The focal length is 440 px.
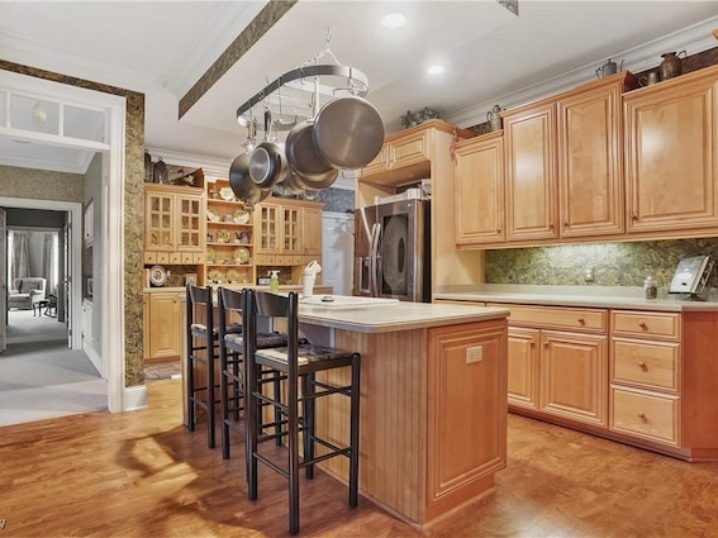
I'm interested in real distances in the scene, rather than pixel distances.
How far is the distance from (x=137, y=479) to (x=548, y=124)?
362 cm

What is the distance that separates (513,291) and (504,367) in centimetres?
201

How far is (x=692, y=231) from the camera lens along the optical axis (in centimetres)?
281

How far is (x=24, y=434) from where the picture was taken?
2860 millimetres

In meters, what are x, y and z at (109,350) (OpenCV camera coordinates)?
(-1.98, 0.64, 3.41)

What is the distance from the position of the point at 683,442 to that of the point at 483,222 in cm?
208

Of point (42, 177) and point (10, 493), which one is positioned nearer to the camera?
point (10, 493)

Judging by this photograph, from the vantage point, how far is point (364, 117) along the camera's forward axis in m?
2.25

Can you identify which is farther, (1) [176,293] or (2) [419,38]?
(1) [176,293]

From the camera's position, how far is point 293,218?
637cm

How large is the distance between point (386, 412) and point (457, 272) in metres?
2.35

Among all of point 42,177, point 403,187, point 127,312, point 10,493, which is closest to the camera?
point 10,493

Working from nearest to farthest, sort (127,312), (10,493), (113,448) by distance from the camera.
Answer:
(10,493), (113,448), (127,312)

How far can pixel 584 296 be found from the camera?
11.2 feet

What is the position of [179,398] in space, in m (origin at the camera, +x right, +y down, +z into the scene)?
(-1.56, 1.12, 3.76)

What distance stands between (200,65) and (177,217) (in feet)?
8.49

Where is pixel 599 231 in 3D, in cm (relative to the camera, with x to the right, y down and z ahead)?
(169, -27, 319)

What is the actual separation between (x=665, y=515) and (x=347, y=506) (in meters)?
1.40

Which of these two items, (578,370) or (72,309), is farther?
(72,309)

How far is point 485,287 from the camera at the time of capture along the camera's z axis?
427cm

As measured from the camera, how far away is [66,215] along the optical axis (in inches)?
279

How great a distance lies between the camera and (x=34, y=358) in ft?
17.7

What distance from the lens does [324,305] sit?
8.12 feet
